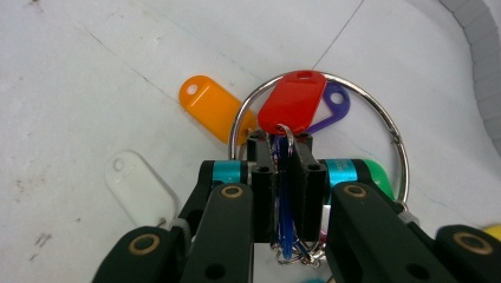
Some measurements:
Which image direction, right or left, takes a centred tool toward the white tag at <144, 198>? left
If this image loads line by line from the top down, which of the orange tag at <210, 104> or the white tag at <144, 198> appears on screen first? the orange tag
Sweeping a vertical line from the image's left edge toward its right, would it reach the white tag at <144, 198> before the red tag at <291, 104>? yes
Which would be the incorrect pick if the instruction was 'take the one on the right in this view', the orange tag at <210, 104> or the red tag at <291, 104>? the orange tag
